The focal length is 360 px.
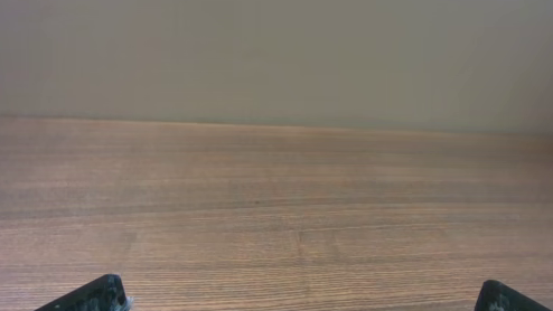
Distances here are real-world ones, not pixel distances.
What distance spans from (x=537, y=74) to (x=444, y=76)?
0.616 ft

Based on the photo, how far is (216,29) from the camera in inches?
22.12

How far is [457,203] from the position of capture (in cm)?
44.9

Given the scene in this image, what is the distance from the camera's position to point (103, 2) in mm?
532

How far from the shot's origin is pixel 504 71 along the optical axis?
63.1 centimetres

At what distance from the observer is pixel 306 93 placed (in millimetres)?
621

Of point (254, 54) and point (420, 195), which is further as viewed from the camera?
point (254, 54)

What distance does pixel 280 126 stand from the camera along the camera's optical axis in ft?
2.040

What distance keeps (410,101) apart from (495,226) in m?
0.298

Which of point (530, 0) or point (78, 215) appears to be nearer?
point (78, 215)

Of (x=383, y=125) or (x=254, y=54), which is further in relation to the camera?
(x=383, y=125)

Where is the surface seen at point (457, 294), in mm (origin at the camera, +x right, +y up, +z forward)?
(166, -128, 315)

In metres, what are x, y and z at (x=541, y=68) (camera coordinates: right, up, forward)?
(0.490, 0.161, 0.635)

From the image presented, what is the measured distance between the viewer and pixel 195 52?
1.887 feet

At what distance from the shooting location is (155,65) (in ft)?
1.897

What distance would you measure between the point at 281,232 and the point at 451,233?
194 mm

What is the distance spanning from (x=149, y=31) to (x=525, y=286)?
575 millimetres

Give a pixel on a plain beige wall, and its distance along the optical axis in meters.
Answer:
(305, 33), 0.575 meters
